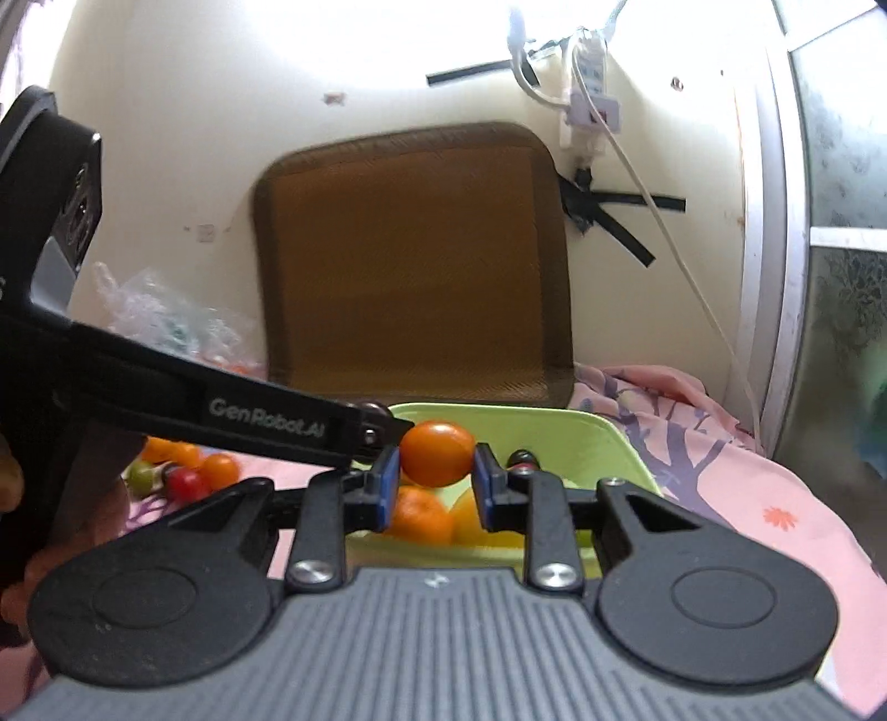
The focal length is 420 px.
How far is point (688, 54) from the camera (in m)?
0.378
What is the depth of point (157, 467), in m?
0.257
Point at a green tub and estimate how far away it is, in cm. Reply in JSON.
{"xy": [580, 446], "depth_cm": 29.4}
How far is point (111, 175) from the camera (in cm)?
51.0
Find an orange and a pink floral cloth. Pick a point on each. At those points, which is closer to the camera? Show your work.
Orange: at (436, 449), depth ≈ 13.6 cm
Pink floral cloth: at (691, 444), depth ≈ 33.1 cm
Depths: 13.6 < 33.1
Answer: orange
